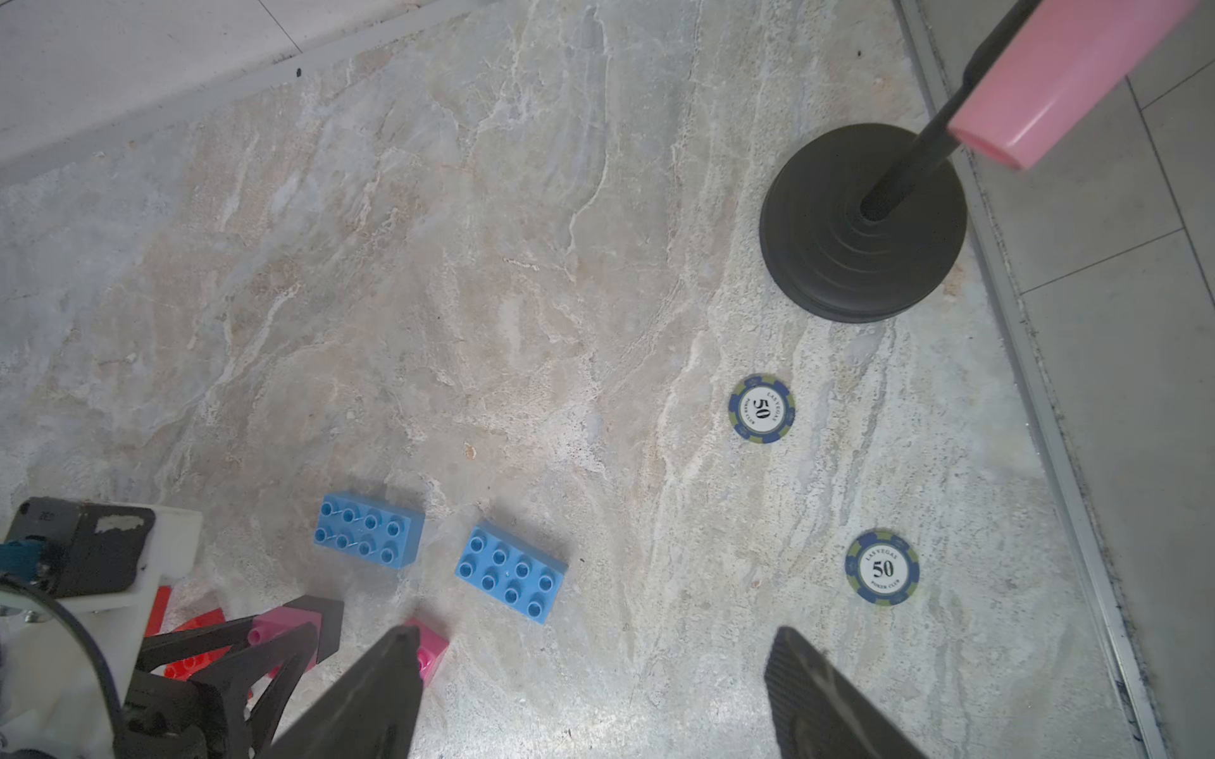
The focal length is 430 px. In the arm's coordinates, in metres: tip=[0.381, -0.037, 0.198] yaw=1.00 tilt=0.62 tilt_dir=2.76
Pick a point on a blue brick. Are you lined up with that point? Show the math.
Blue brick: at (504, 567)
Going straight down, the gripper lands at: (628, 528)
Offset right in the image ≈ -0.076 m
Offset up in the image ≈ -0.021 m
Image right, in the arm's axes = (cos(yaw), sin(yaw)) = (cos(1.00), sin(1.00)) = (0.540, 0.841)
Image up, in the arm's axes = (-sin(yaw), cos(yaw)) = (-0.841, 0.540)
Move = offset right * image right + offset up * image up = -0.076 * (0.540, 0.841) + (-0.021) * (-0.841, 0.540) = (-0.023, -0.075) m
New position = tip + move = (0.381, -0.037) + (-0.023, -0.075) = (0.358, -0.112) m
Distance to move = sqrt((-0.023)^2 + (-0.075)^2) = 0.078 m
Lined up (within 0.02 m)? 0.078 >= 0.02, so no
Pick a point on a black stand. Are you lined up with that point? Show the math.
Black stand: at (862, 217)
Going straight down, the gripper lands at: (628, 528)
Offset right in the image ≈ 0.142 m
Offset up in the image ≈ 0.175 m
Image right, in the arm's axes = (cos(yaw), sin(yaw)) = (cos(1.00), sin(1.00)) = (0.540, 0.841)
Image up, in the arm's axes = (-sin(yaw), cos(yaw)) = (-0.841, 0.540)
Move = offset right * image right + offset up * image up = 0.142 * (0.540, 0.841) + 0.175 * (-0.841, 0.540) = (-0.070, 0.214) m
New position = tip + move = (0.381, -0.037) + (-0.070, 0.214) = (0.311, 0.177) m
Distance to move = sqrt((-0.070)^2 + 0.214^2) = 0.225 m
Lined up (within 0.02 m)? 0.225 >= 0.02, so no
